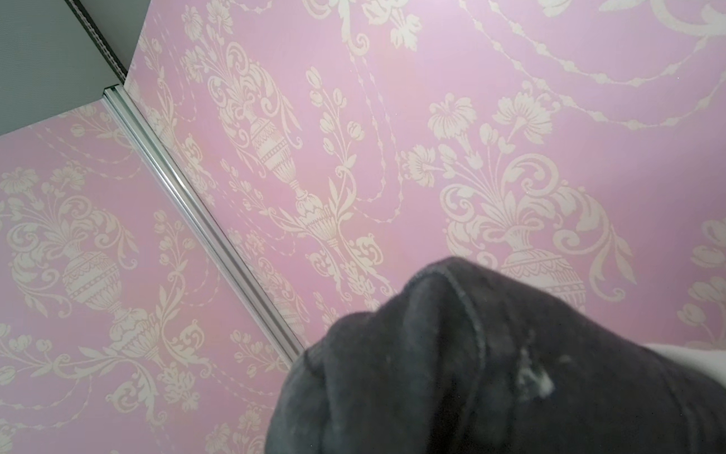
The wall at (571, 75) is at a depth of 281mm.
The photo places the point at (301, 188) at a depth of 553mm.
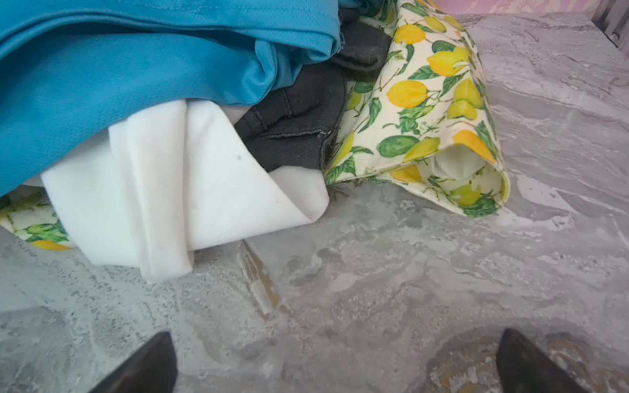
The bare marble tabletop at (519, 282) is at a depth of 178mm.
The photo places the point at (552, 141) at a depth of 234mm.
